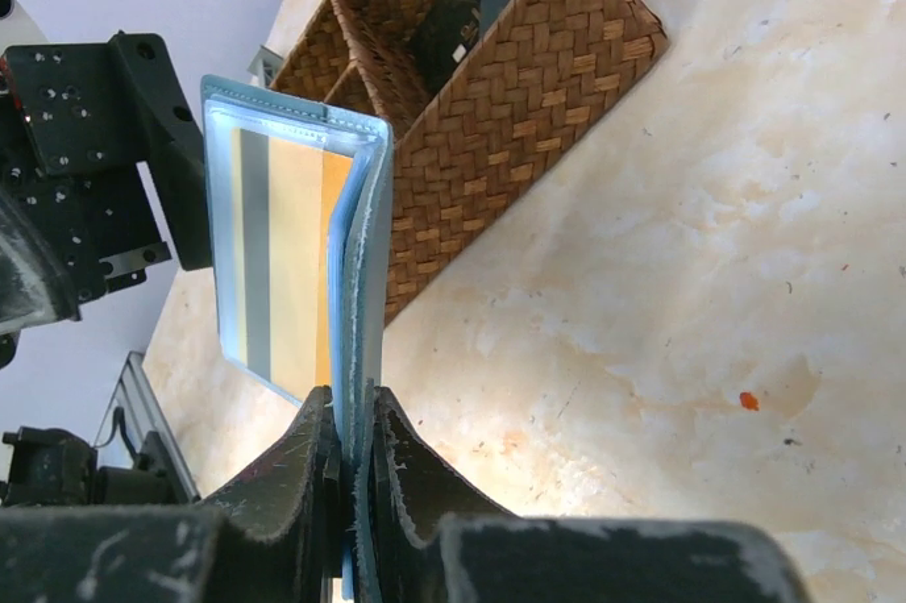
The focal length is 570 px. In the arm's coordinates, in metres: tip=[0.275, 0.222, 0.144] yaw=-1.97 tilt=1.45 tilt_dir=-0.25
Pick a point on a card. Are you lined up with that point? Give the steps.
Card: pixel (289, 262)
Spot straight below the gripper: (615, 476)
Gap right in the image ≈ -0.019 m
Gap up in the image ≈ 0.046 m
Image right, in the arm's axes = (cos(yaw), sin(yaw)) = (cos(-1.97), sin(-1.97)) = (-0.389, -0.921)
Image up, in the arm's axes = (-sin(yaw), cos(yaw)) = (0.921, -0.389)
Move = gap right × image right + gap up × image up = -0.019 × (-0.389, -0.921) + 0.046 × (0.921, -0.389) = (0.050, 0.000) m
Goal = tip + move = (0.275, 0.222) + (0.050, 0.000) = (0.325, 0.222) m
Distance to move = √(0.050² + 0.000²) = 0.050 m
Lined up (within 0.02 m)? 0.050 ≥ 0.02, so no
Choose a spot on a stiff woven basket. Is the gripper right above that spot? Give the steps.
Stiff woven basket: pixel (498, 120)
Spot straight below the gripper: (615, 476)
Gap right in the image ≈ 0.007 m (measured in the arm's xy plane; from this camera angle, the point appears left of the landing spot)
Gap up in the image ≈ 0.151 m
Image right, in the arm's axes = (cos(yaw), sin(yaw)) = (cos(-1.97), sin(-1.97)) = (-0.389, -0.921)
Image up, in the arm's axes = (-sin(yaw), cos(yaw)) = (0.921, -0.389)
Move = gap right × image right + gap up × image up = 0.007 × (-0.389, -0.921) + 0.151 × (0.921, -0.389) = (0.136, -0.065) m
Goal = tip + move = (0.275, 0.222) + (0.136, -0.065) = (0.411, 0.157) m
Distance to move = √(0.136² + (-0.065)²) = 0.151 m
Lined up (within 0.02 m)? 0.151 ≥ 0.02, so no
